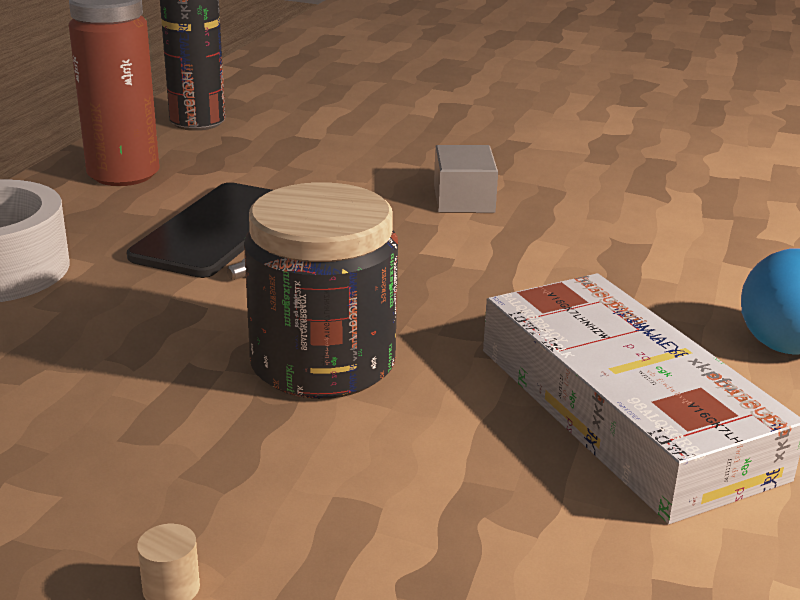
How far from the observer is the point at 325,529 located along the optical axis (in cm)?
54.8

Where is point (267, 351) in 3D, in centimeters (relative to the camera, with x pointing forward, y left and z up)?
(64.1, 7.7, -3.0)

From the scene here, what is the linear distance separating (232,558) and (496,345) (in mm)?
229

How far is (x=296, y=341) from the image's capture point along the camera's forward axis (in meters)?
0.627

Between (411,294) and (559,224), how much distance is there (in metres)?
0.170

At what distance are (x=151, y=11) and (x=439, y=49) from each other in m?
3.421

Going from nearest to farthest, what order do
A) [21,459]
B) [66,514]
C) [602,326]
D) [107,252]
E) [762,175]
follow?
1. [66,514]
2. [21,459]
3. [602,326]
4. [107,252]
5. [762,175]

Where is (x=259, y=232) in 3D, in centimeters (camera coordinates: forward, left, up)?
(61.4, 7.8, 3.7)

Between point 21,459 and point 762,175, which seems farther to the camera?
point 762,175

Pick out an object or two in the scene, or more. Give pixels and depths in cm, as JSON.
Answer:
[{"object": "phone", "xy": [201, 233], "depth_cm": 82.7}, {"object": "cylinder", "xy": [169, 563], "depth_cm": 48.7}]

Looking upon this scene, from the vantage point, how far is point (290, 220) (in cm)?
61.9

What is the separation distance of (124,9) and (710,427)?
0.556 metres

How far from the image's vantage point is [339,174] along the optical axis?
37.71 inches

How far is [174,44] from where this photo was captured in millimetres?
1006

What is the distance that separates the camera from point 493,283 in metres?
0.784

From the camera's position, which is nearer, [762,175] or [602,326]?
[602,326]

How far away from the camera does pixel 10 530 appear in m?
0.543

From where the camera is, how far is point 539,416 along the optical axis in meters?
0.639
